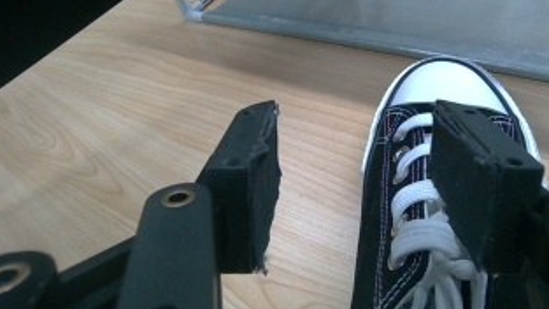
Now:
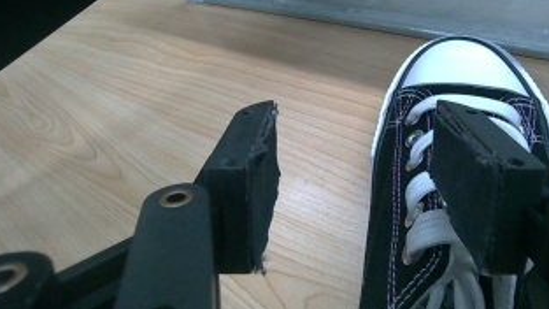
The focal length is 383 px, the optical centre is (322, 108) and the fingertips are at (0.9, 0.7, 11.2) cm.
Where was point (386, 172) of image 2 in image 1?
[376, 185]
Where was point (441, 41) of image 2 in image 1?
[427, 62]
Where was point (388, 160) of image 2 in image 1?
[378, 174]
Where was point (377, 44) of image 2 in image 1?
[369, 64]
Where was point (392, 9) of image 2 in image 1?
[383, 30]
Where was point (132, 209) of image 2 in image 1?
[132, 223]
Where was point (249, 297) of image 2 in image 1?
[246, 307]
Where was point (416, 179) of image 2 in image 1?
[401, 192]
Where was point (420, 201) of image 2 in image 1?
[404, 212]
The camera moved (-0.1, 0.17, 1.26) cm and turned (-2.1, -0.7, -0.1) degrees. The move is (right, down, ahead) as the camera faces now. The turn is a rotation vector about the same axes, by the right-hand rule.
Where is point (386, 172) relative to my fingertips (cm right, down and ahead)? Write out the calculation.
In image 1: (376, 185)
Lens distortion: small
Corrected for the turn = (376, 185) rotated by (2.1, 0.7, 0.1) degrees = (380, 171)
Parallax in x = 380 - 386 = -6 px, too small to triangulate
Estimated depth ≈ 17.0 cm
Right of the camera = (x - centre x) × depth / focal length = (386 - 322) × 17.0 / 383 = 2.8 cm
Down from the camera = (y - centre y) × depth / focal length = (172 - 108) × 17.0 / 383 = 2.8 cm
Offset = (right, down, depth) - fingertips = (2.8, 2.8, 17.0) - (0.9, 0.7, 11.2) = (1.9, 2.1, 5.8) cm
Is that point where the fingertips would close? no
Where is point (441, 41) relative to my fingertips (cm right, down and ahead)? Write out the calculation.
In image 1: (427, 62)
Lens distortion: small
Corrected for the turn = (427, 62) rotated by (2.1, 0.7, 0.1) degrees = (433, 48)
Parallax in x = 433 - 441 = -8 px, too small to triangulate
Estimated depth ≈ 22.0 cm
Right of the camera = (x - centre x) × depth / focal length = (441 - 322) × 22.0 / 383 = 6.8 cm
Down from the camera = (y - centre y) × depth / focal length = (41 - 108) × 22.0 / 383 = -3.8 cm
Offset = (right, down, depth) - fingertips = (6.8, -3.8, 22.0) - (0.9, 0.7, 11.2) = (5.9, -4.5, 10.8) cm
Is that point where the fingertips would close? no
